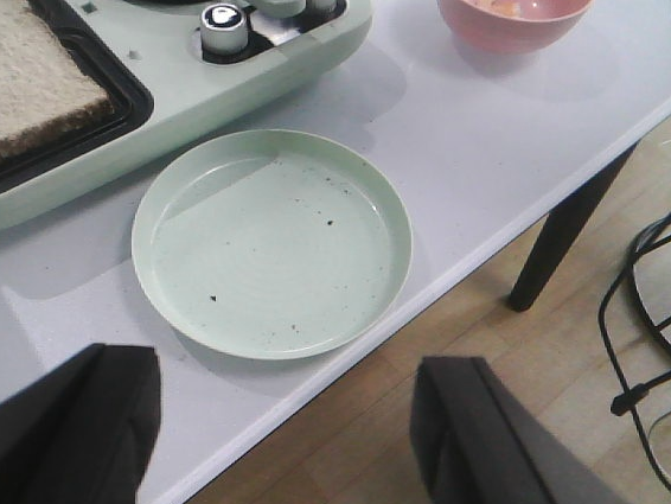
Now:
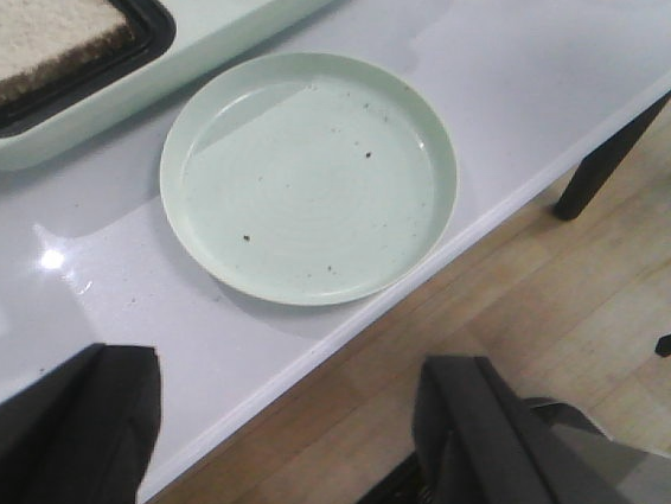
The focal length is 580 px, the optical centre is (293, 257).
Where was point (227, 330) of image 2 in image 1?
[192, 387]
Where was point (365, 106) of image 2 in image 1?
[327, 181]
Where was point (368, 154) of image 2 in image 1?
[329, 222]
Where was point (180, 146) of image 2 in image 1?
[152, 212]
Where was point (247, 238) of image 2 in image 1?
[213, 299]
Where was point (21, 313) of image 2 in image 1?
out of view
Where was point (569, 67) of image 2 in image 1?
[508, 152]
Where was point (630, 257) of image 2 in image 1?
[582, 348]
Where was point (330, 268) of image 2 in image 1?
[293, 327]
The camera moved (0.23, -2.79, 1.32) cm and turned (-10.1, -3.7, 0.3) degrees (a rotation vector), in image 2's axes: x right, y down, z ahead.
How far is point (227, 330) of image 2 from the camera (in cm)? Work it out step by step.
Same point in image 1: (192, 387)
Lens distortion: small
Corrected for the turn = (192, 387) rotated by (10.1, 3.7, -0.3) degrees = (233, 282)
Parallax in y = 282 - 330 = -48 px
Pixels from centre = 282 - 257 = 25 px
Depth = (focal length * move down - pixels from centre * move ahead) / parallax = (580 * (-2.79) - 25 * 1.32) / (-48) = (-1618.2 - 33) / (-48) = -1651.2 / (-48) = 34.4 cm
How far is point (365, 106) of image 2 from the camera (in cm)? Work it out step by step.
Same point in image 1: (327, 181)
Lens distortion: small
Corrected for the turn = (327, 181) rotated by (10.1, 3.7, -0.3) degrees = (366, 72)
Parallax in y = 72 - 106 = -34 px
Pixels from centre = 72 - 257 = -185 px
Depth = (focal length * move down - pixels from centre * move ahead) / parallax = (580 * (-2.79) - (-185) * 1.32) / (-34) = (-1618.2 - (-244.2)) / (-34) = -1374 / (-34) = 40.4 cm
